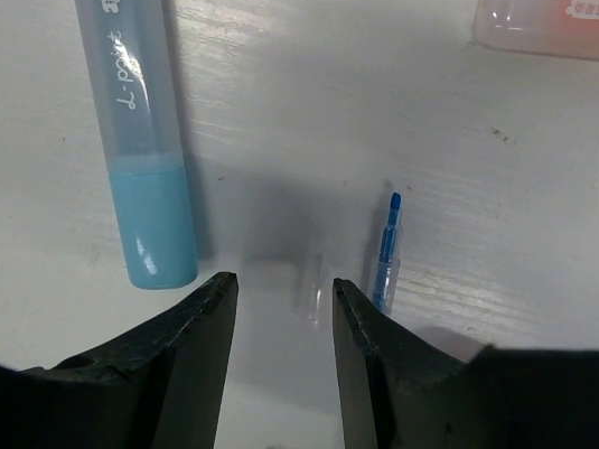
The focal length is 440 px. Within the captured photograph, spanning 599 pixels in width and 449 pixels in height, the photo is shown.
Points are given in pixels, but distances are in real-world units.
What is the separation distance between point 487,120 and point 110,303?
0.494 feet

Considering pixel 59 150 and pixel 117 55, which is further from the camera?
pixel 59 150

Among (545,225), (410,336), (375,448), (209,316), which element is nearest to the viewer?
(375,448)

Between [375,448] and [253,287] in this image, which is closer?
[375,448]

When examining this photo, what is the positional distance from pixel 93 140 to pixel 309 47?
7.7 centimetres

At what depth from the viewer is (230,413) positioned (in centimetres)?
18.5

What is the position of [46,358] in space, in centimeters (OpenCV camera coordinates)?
(-10.3, 5.4, 17.5)

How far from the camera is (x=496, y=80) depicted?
0.14 meters

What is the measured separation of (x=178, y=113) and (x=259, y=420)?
129 mm

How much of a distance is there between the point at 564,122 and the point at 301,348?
12.4 centimetres

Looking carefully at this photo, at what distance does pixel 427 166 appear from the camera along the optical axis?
0.15 meters

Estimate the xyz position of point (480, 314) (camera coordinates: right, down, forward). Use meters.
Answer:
(0.070, 0.035, 0.169)

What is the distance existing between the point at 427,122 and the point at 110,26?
0.10 meters

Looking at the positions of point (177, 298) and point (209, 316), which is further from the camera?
point (177, 298)

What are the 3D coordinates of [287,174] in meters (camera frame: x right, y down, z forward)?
(-0.004, -0.017, 0.150)

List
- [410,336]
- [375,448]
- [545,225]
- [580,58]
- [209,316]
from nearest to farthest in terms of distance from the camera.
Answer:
[375,448]
[410,336]
[209,316]
[580,58]
[545,225]

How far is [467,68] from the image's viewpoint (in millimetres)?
140

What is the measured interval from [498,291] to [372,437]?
119 millimetres

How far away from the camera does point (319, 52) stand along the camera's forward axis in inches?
5.42

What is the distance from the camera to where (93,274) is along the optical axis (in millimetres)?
162

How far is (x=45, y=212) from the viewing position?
0.15 m

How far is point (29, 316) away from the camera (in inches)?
6.62

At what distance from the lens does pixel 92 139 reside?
0.15 meters
